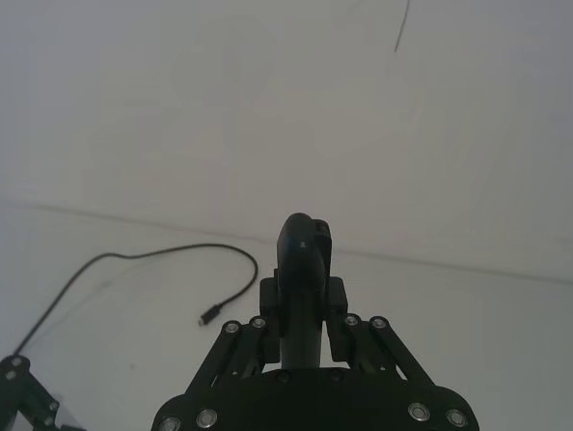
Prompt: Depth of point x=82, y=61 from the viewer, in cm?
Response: Maybe 61.0 centimeters.

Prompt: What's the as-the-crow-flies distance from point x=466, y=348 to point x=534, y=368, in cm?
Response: Roughly 7.2 centimeters in a straight line.

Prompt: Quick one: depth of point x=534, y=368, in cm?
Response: Estimated at 42.1 centimeters.

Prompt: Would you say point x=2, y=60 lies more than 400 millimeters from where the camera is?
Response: yes

